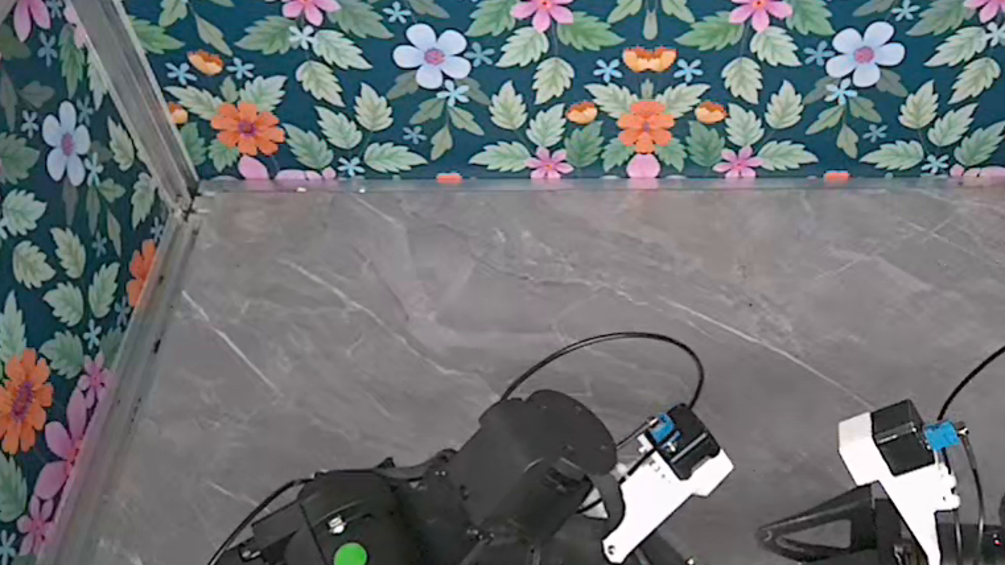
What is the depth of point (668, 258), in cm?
116.1
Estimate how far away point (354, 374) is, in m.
1.056
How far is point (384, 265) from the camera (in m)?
1.159
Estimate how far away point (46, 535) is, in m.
0.986
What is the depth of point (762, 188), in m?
1.245
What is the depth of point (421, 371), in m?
1.063
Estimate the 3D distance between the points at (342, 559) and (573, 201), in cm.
81.3
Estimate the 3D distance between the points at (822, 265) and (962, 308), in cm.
16.5
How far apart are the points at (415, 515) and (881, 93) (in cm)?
86.3
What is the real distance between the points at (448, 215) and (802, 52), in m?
0.470
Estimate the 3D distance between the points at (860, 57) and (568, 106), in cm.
34.9
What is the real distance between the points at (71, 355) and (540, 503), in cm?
78.2
